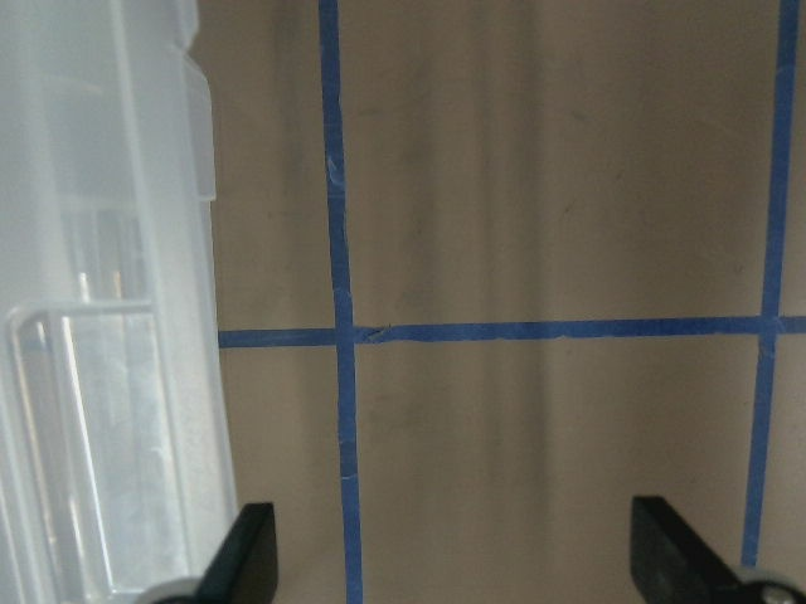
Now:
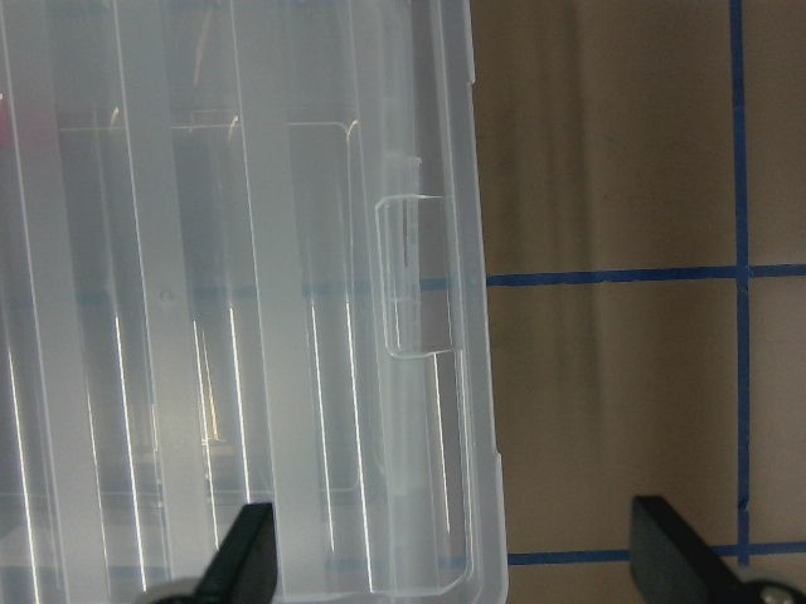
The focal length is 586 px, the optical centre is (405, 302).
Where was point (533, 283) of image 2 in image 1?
[455, 338]
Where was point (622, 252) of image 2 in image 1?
[591, 293]
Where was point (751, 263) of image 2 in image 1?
[783, 313]
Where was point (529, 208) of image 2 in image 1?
[451, 225]
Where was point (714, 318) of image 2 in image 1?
[722, 392]
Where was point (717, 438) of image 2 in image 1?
hidden
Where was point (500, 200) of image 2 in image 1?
[407, 213]
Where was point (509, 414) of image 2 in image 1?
[419, 520]
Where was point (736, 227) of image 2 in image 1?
[764, 258]
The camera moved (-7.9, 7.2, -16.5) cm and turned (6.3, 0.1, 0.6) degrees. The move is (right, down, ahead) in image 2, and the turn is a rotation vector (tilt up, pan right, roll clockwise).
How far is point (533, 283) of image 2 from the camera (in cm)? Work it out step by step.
Same point in image 1: (455, 338)
Lens distortion: small
With the camera's turn undone = (455, 338) rotated by (-6.3, -0.1, -0.6) degrees = (455, 403)
Parallax in y = 403 - 283 = 120 px
Pixels from centre = 403 - 302 = 101 px
Depth = (focal length * move down - pixels from centre * move ahead) / parallax = (586 * 7.2 - 101 * (-16.5)) / 120 = (4219.2 - (-1666.5)) / 120 = 5885.7 / 120 = 49.0 cm
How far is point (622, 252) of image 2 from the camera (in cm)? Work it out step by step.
Same point in image 1: (591, 293)
Lens distortion: small
With the camera's turn undone = (591, 293) rotated by (-6.3, -0.1, -0.6) degrees = (591, 356)
Parallax in y = 356 - 252 = 104 px
Pixels from centre = 356 - 302 = 54 px
Depth = (focal length * move down - pixels from centre * move ahead) / parallax = (586 * 7.2 - 54 * (-16.5)) / 104 = (4219.2 - (-891)) / 104 = 5110.2 / 104 = 49.1 cm
